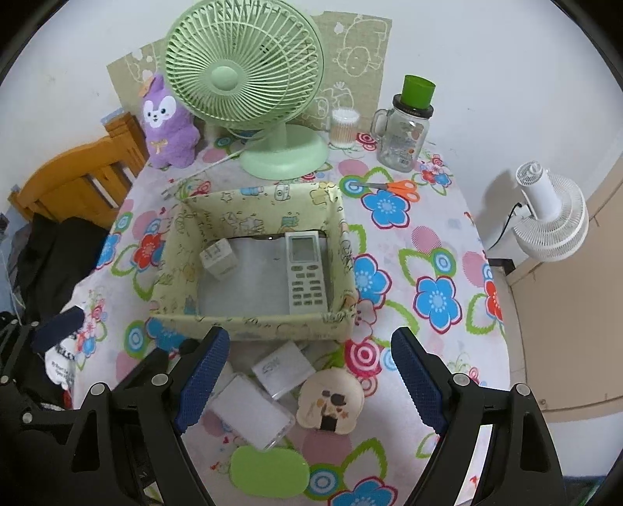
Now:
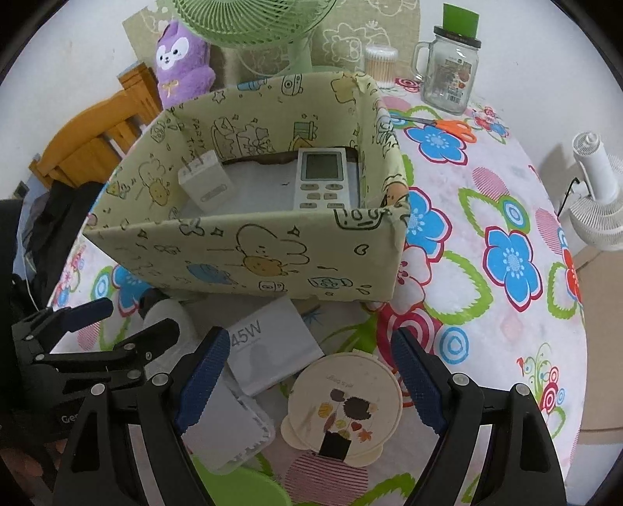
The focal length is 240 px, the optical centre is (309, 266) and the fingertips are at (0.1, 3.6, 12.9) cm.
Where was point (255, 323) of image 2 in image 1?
[275, 359]
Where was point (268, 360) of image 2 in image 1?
[285, 379]
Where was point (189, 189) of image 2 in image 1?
[212, 270]
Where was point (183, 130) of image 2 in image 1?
[195, 217]
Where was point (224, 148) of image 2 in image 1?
[229, 231]
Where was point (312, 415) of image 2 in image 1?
[313, 407]
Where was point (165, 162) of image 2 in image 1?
[189, 247]
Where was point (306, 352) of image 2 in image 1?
[305, 371]
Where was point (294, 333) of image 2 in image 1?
[298, 362]
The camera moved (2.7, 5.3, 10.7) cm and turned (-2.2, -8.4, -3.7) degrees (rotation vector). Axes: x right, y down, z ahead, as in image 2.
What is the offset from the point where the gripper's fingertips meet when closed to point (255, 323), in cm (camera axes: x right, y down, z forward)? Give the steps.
Match in image 1: (275, 359)
Lens distortion: small
Corrected for the turn = (275, 359) rotated by (2.2, 8.4, 3.7) degrees = (305, 346)
Parallax in x = 305 - 255 = 50 px
Pixels from centre = 305 - 309 = -4 px
Depth = (focal length * move right - pixels from centre * move ahead) / parallax = (240 * 2.7 - (-4) * 10.7) / 50 = (648 - (-42.8)) / 50 = 690.8 / 50 = 13.8 cm
Right of the camera ≈ -3.2 cm
Down from the camera ≈ 3.4 cm
From the fingertips = (right, down, depth) - fingertips = (-3.2, 3.4, 13.8) - (0.1, 3.6, 12.9) = (-3.3, -0.2, 0.9) cm
If I closed now, would that point be between the fingertips? maybe
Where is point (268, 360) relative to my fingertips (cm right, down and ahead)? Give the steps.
Match in image 1: (285, 379)
Lens distortion: small
Corrected for the turn = (285, 379) rotated by (2.2, 8.4, 3.7) degrees = (314, 367)
Parallax in x = 314 - 268 = 46 px
Pixels from centre = 314 - 309 = 5 px
Depth = (focal length * move right - pixels from centre * move ahead) / parallax = (240 * 2.7 - 5 * 10.7) / 46 = (648 - 53.5) / 46 = 594.5 / 46 = 12.9 cm
Right of the camera ≈ -2.3 cm
Down from the camera ≈ 5.4 cm
From the fingertips = (right, down, depth) - fingertips = (-2.3, 5.4, 12.9) - (0.1, 3.6, 12.9) = (-2.4, 1.8, 0.0) cm
If I closed now, would that point be between the fingertips? maybe
